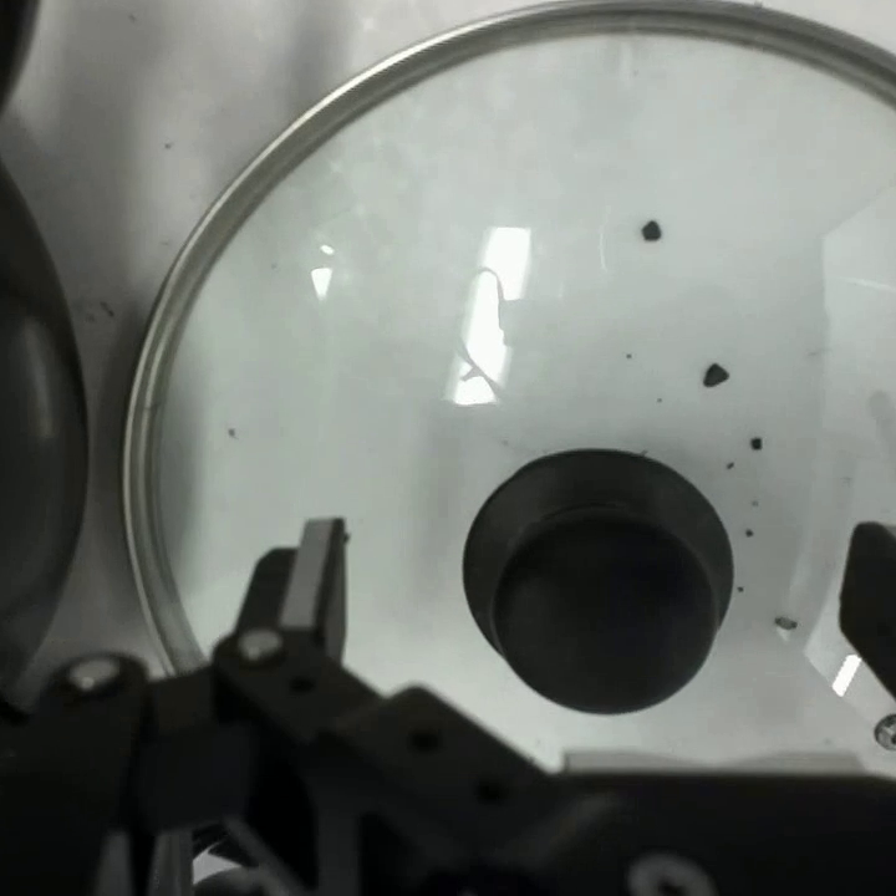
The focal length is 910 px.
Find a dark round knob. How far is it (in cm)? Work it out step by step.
Location: (597, 558)
Edges: (507, 482), (696, 671)
Size in the image = √((696 − 507)² + (671 − 482)²) = 267 px
Physical size ≈ 6.3 cm
Depth = focal length × physical size / size in the image = 910 × 6.3 / 267 = 21.5 cm
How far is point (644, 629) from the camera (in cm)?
19.9
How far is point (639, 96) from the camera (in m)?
0.211
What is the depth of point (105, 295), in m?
0.245
